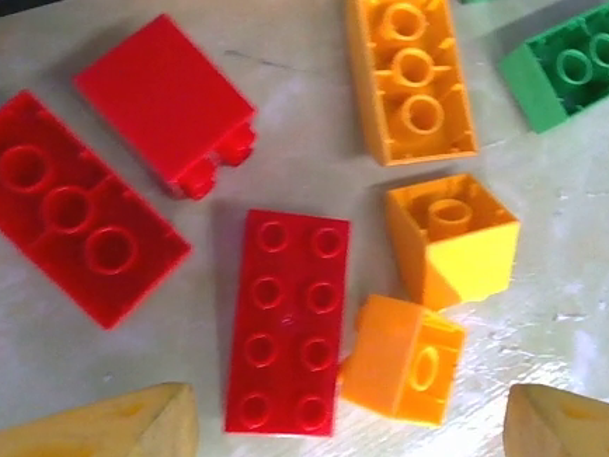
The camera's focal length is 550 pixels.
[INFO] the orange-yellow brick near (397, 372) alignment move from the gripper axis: right: 1 centimeter, then down: 4 centimeters
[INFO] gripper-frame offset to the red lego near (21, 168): left: 9 centimeters, then up: 1 centimeter, then forward: 7 centimeters
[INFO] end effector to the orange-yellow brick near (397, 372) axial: 4 centimeters
